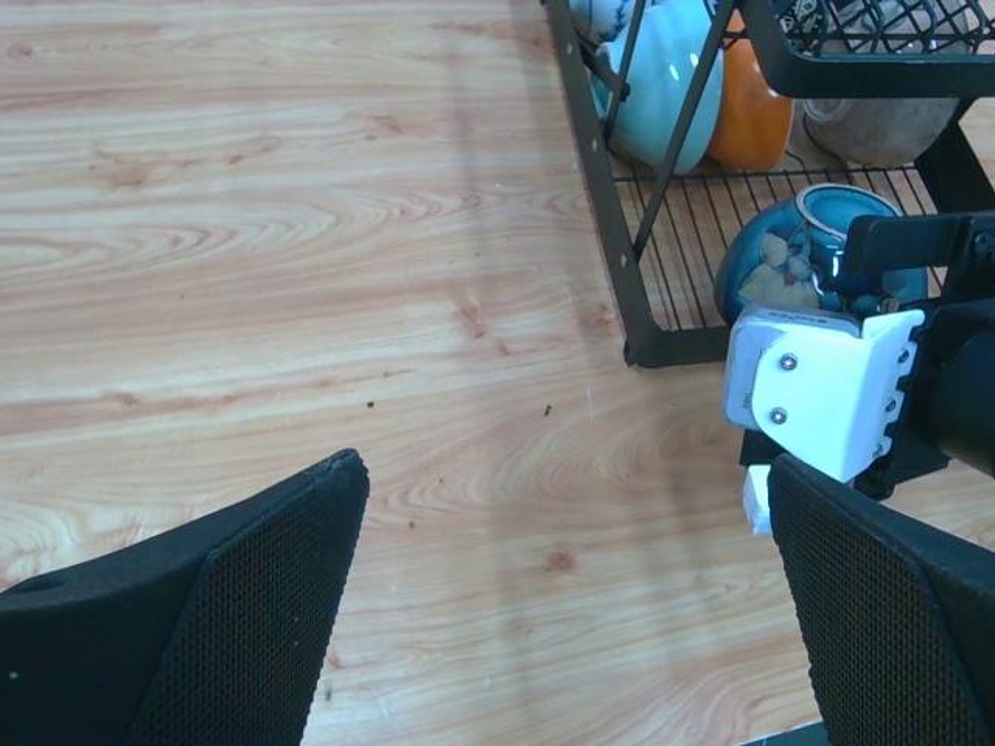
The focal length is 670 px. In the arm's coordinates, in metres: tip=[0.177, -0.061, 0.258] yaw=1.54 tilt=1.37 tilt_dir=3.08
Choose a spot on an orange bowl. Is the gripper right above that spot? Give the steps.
Orange bowl: at (751, 135)
Where the gripper would land: (501, 625)
Offset right in the picture ≈ 0.146 m
Offset up in the picture ≈ 0.316 m
Picture right, in the arm's axes = (cos(yaw), sin(yaw)) = (cos(1.54), sin(1.54)) = (0.031, 1.000)
Picture up, in the arm's axes = (-sin(yaw), cos(yaw)) = (-1.000, 0.031)
Move = offset right × picture right + offset up × picture up = 0.146 × (0.031, 1.000) + 0.316 × (-1.000, 0.031) = (-0.311, 0.156) m
Target = tip + move = (0.177, -0.061) + (-0.311, 0.156) = (-0.134, 0.095) m
Distance to move = √((-0.311)² + 0.156²) = 0.348 m
Lined up (within 0.02 m)? 0.348 ≥ 0.02, so no
